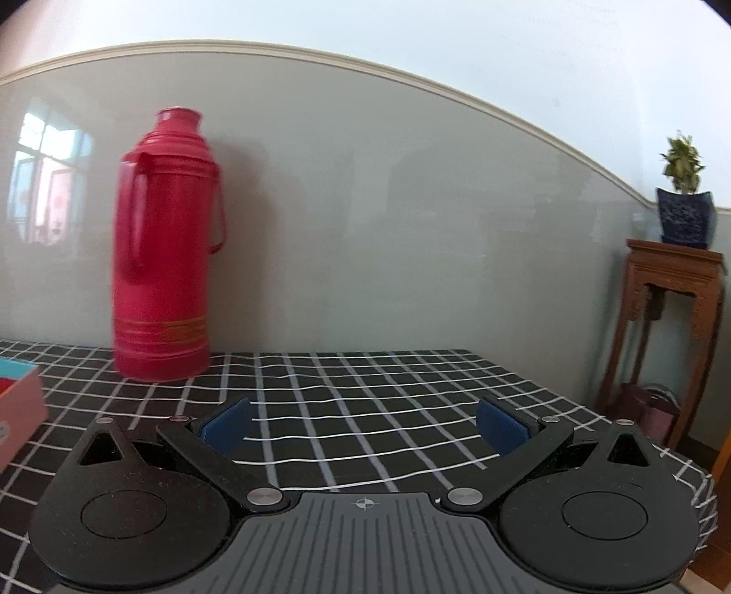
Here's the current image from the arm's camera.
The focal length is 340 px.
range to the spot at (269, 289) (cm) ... 54.6
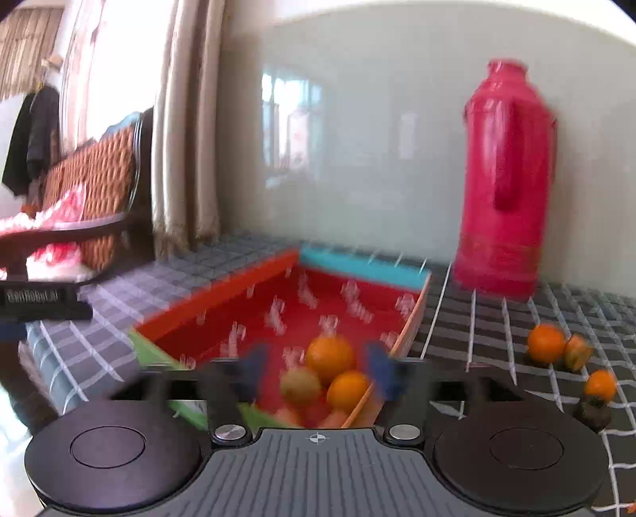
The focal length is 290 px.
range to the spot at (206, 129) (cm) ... 61.2
